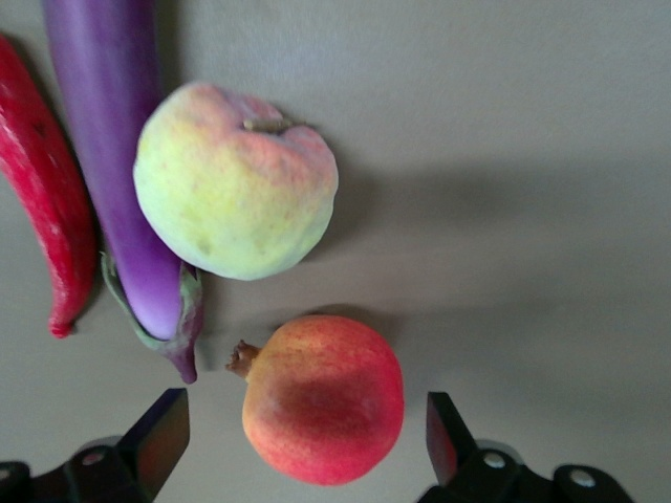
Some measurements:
My fingers need to get to the red fruit at pixel column 323, row 398. Left or right, up or down, forward or back, by how much each, in inches? right by 0.2 in, then up by 0.1 in, then back by 0.0 in
